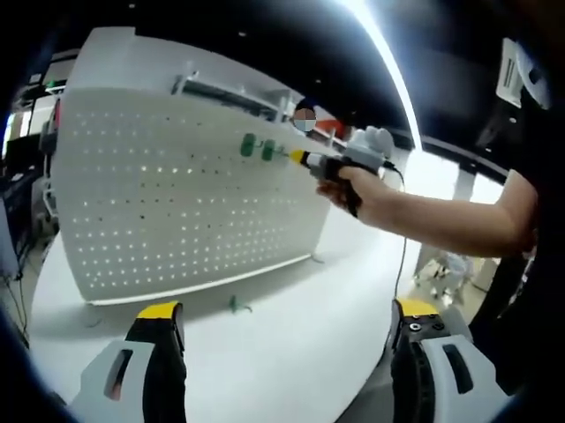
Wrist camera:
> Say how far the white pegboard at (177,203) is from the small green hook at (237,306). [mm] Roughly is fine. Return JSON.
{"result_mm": 241}
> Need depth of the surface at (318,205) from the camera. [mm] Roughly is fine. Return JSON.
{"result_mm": 574}
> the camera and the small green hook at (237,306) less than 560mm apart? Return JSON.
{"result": true}
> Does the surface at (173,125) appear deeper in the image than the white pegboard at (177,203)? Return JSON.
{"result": false}
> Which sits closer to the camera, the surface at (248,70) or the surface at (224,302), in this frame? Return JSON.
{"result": "surface at (224,302)"}
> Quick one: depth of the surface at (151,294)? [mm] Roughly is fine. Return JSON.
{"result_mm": 283}
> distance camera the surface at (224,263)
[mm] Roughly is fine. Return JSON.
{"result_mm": 396}
